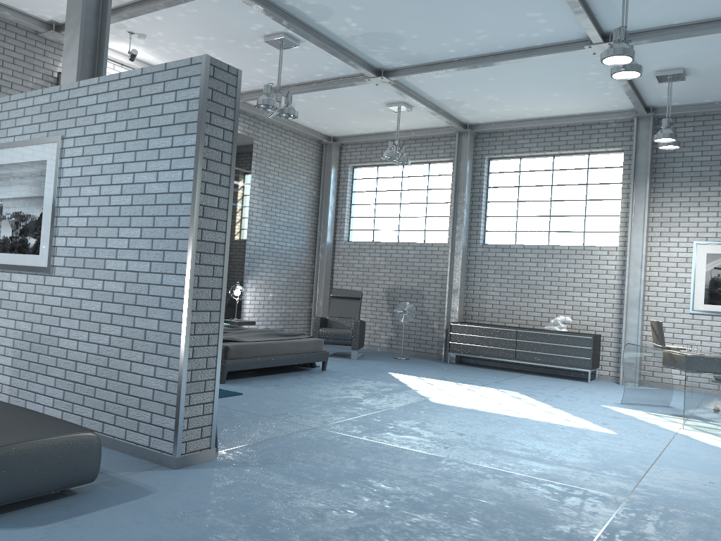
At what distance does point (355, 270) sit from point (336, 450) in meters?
7.60

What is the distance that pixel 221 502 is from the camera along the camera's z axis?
322 centimetres

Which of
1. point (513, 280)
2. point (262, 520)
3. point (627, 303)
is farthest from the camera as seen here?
point (513, 280)

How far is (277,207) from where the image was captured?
1117 cm

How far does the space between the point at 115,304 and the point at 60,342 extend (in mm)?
668

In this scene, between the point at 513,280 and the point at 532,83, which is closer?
the point at 532,83

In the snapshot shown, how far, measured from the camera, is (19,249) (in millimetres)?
4780

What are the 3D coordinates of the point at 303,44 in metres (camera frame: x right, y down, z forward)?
(-0.68, -2.70, 7.45)

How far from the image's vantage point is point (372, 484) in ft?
12.1

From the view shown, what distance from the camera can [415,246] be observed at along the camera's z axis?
36.8 feet

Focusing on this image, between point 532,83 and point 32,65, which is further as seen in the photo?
point 532,83

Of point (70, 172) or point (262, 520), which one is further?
point (70, 172)

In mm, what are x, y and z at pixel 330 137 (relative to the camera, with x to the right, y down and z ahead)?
(-575, -2562, 11989)

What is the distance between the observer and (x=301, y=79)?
875 cm

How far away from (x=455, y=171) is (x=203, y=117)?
7.25 meters

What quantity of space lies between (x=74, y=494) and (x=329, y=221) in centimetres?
905

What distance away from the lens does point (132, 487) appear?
3.35 metres

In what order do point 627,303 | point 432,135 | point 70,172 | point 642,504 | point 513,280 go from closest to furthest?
point 642,504
point 70,172
point 627,303
point 513,280
point 432,135

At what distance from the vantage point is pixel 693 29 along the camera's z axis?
622 cm

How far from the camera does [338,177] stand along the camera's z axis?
12.2 metres

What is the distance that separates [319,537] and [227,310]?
7461 mm

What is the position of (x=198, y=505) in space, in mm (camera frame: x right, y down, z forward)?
(-821, 1188, 3159)

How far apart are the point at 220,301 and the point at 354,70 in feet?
17.0
